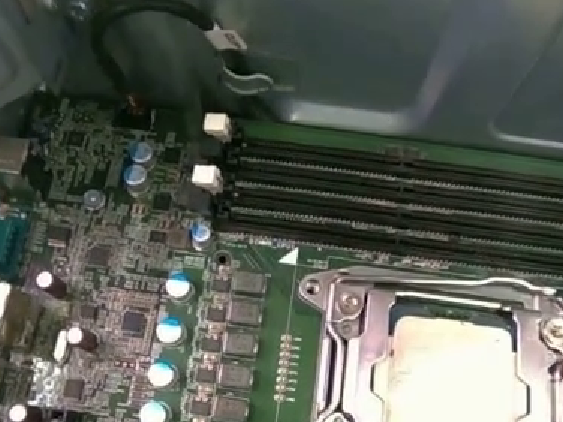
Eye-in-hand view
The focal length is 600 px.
- What's the straight distance from the green motherboard at (243, 358) over to the cpu at (446, 386) in centimeters?
- About 6.6 cm.
- Where along the depth axis is the socket at (354, 373), counting from the camera in centimeters?
- About 19.1 cm.
- How far off is the cpu at (446, 386) from whoever took this picture in centimeters?
- About 18.8 cm.
